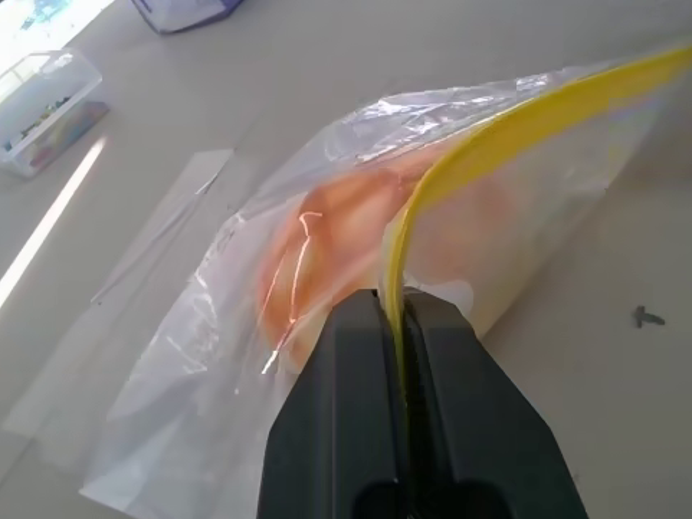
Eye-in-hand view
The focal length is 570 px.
Question: Compare the depth of the spot at pixel (240, 249) and the spot at pixel (671, 354); which is closer to the camera? Answer in a sentence.
Answer: Checking the spot at pixel (240, 249) against the spot at pixel (671, 354), the one with less depth is the spot at pixel (671, 354).

Question: Check whether the distance from the camera to the spot at pixel (144, 210) is below 200 millimetres. Return a boolean.
Answer: false

Question: Does the camera see the spot at pixel (285, 125) from a shorter distance than the spot at pixel (205, 340)? Return a boolean.
Answer: false

Question: how about the spot at pixel (95, 485), is it farther than 100 millimetres from the camera
Return a boolean.
Answer: true

Question: From the spot at pixel (144, 210), how far is the spot at pixel (95, 485)? Answer in a sentence.
Answer: The actual distance between the spot at pixel (144, 210) and the spot at pixel (95, 485) is close to 161 millimetres.

Question: Calculate the distance from the spot at pixel (205, 340) to the spot at pixel (285, 125). Answer in a sentence.
Answer: The distance of the spot at pixel (205, 340) from the spot at pixel (285, 125) is about 141 millimetres.

Question: Report the point-to-point distance between the spot at pixel (671, 354) and the spot at pixel (240, 249). Answer in a sentence.
Answer: Measured in 3D, the distance from the spot at pixel (671, 354) to the spot at pixel (240, 249) is 162 millimetres.

Question: i need the depth for the spot at pixel (173, 163)
Answer in a sentence.
Answer: Measured from the camera, the spot at pixel (173, 163) is 337 millimetres away.

